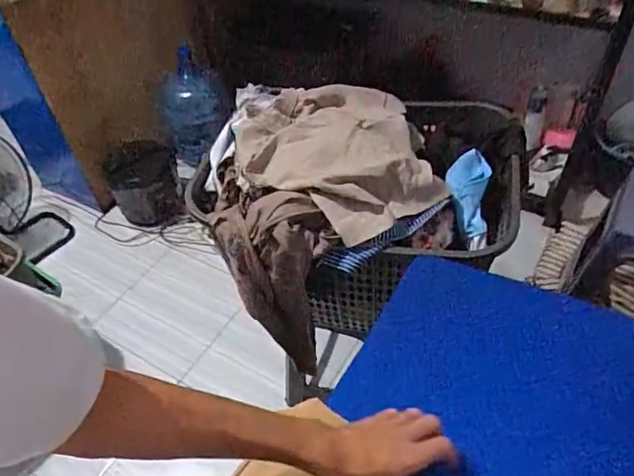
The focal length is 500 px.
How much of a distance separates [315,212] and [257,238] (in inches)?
3.99

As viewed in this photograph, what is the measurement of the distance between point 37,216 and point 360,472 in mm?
2077

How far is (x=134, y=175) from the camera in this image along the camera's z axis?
1.941m

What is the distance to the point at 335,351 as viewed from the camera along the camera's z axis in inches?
58.55

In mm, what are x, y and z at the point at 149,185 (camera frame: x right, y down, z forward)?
(-641, -202, 1922)

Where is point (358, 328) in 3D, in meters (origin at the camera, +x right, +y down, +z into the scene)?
(0.086, 0.188, 1.048)

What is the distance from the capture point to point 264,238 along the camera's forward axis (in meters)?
0.784

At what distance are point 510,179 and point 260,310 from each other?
0.481 meters

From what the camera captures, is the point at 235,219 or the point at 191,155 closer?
the point at 235,219

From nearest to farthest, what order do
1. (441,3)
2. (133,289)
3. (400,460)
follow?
(400,460) < (441,3) < (133,289)

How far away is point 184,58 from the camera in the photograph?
177.5 cm

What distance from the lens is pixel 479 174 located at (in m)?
0.848

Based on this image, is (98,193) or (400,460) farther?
(98,193)

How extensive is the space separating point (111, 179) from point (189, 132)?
361 millimetres

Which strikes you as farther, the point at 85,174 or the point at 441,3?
the point at 85,174

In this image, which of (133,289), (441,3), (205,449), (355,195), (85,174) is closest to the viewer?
(205,449)

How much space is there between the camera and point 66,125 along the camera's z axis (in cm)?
187.5

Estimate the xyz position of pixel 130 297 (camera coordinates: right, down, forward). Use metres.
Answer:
(-0.646, 0.208, 1.741)

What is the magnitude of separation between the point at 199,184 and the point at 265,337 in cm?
76.4

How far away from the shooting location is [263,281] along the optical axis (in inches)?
32.96

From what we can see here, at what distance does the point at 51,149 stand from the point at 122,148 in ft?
1.027

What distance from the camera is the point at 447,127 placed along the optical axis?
38.72 inches

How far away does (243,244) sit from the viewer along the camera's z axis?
798 millimetres
